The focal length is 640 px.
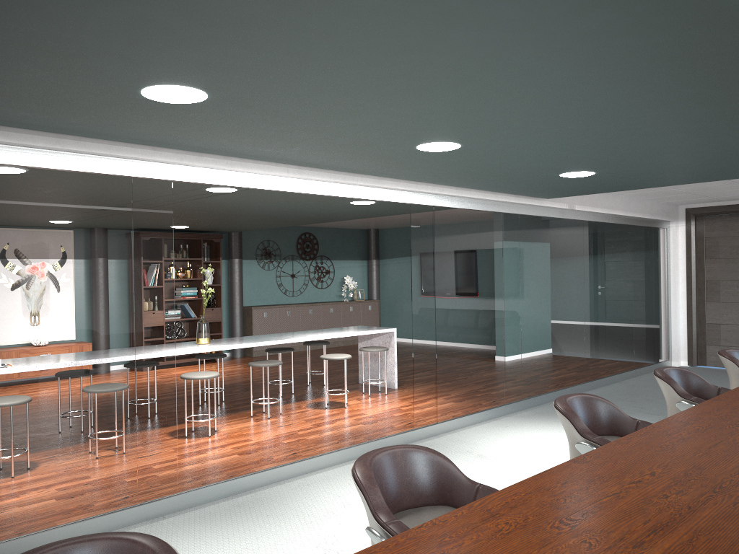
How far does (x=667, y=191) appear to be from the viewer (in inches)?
281

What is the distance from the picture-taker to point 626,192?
7.14 meters

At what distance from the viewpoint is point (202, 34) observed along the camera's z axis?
1.86 meters

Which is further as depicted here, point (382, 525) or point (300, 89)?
point (300, 89)

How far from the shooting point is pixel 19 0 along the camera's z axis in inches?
63.4

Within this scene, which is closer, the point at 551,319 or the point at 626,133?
the point at 626,133

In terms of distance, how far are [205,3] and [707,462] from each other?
6.64ft

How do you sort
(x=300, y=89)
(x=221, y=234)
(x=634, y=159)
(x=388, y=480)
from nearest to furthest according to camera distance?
(x=388, y=480), (x=300, y=89), (x=634, y=159), (x=221, y=234)

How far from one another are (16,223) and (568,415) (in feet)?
8.83

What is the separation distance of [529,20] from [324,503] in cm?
289

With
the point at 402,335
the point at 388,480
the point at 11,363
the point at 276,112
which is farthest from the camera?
the point at 402,335

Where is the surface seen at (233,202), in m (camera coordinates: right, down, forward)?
(-1.30, -0.71, 6.09)

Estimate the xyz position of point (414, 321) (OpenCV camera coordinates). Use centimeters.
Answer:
(36, 35, 508)

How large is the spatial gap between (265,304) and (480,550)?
9919 mm

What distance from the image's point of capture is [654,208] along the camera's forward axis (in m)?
8.17

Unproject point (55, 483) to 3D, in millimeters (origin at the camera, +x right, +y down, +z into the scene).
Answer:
(-1563, 1029, 3184)

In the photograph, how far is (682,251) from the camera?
8.71m

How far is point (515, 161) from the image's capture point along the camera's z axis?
411 cm

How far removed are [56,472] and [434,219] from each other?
328cm

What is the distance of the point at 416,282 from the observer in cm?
510

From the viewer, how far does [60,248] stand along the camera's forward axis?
3.21 meters

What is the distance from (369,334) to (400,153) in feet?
13.6

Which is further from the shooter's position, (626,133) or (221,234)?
(221,234)
